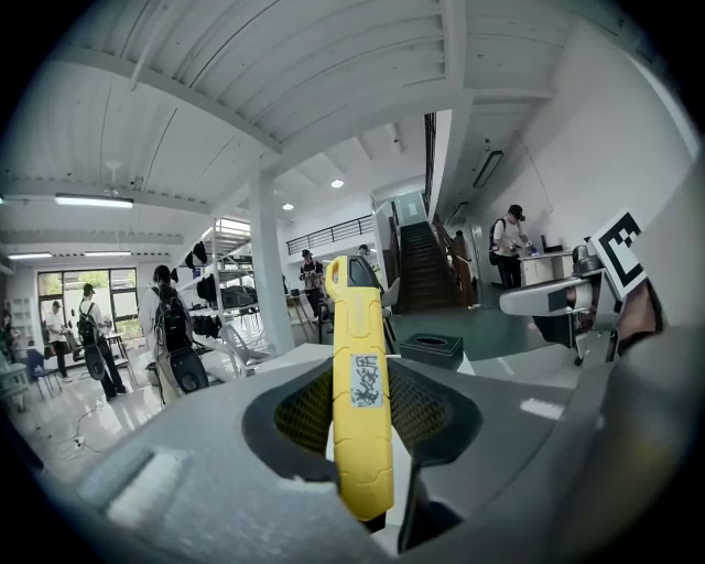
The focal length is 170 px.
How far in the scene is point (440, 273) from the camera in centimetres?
369.3

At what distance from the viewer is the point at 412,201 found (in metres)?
6.88

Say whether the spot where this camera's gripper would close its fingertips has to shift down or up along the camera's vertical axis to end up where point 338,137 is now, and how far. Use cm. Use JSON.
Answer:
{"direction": "up", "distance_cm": 149.0}

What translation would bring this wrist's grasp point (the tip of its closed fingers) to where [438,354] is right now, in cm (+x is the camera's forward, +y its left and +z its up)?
(34.5, -25.6, -18.8)

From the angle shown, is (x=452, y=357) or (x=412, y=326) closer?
(x=452, y=357)

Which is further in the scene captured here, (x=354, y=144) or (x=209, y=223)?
(x=354, y=144)

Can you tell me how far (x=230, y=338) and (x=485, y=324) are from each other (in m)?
2.79

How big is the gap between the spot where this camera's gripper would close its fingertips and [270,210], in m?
2.12

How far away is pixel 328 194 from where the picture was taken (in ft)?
22.47

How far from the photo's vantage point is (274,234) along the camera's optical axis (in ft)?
5.96

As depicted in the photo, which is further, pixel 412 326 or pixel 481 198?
pixel 481 198

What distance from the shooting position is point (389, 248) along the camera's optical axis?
150.08 inches

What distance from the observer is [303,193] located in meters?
6.49

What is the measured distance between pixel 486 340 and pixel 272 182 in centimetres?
307.8

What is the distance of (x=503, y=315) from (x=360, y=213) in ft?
19.58

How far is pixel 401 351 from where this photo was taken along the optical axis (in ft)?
1.87

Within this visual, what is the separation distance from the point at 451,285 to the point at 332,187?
6.23m

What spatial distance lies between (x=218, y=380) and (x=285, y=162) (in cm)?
290.0

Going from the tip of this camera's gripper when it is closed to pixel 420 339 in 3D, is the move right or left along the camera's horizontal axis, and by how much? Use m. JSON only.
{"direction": "right", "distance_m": 0.244}

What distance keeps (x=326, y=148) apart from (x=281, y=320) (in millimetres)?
1982

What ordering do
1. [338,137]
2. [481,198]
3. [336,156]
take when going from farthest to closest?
[336,156]
[481,198]
[338,137]

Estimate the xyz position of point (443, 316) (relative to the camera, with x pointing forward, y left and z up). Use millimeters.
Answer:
(2459, -1448, -652)

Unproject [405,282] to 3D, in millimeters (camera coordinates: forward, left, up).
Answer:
(4005, -1289, -149)

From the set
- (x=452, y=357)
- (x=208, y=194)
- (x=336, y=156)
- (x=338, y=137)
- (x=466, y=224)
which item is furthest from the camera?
(x=336, y=156)

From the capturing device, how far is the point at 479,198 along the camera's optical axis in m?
3.53

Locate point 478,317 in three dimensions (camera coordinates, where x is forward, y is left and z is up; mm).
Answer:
(2008, -1780, -591)

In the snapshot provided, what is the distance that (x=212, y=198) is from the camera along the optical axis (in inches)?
84.50
